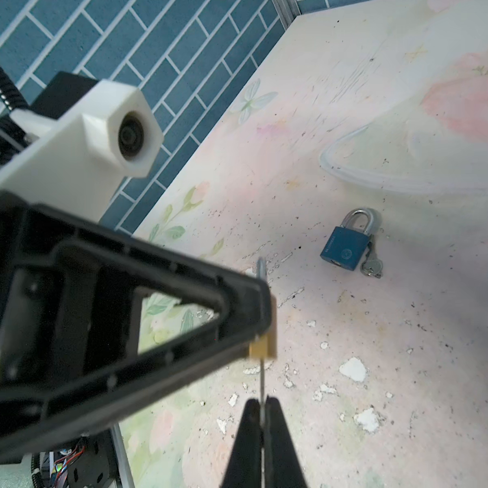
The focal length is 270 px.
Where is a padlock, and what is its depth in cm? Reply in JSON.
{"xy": [346, 246], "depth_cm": 27.1}
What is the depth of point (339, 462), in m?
0.211
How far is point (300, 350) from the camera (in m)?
0.266
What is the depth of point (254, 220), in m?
0.381
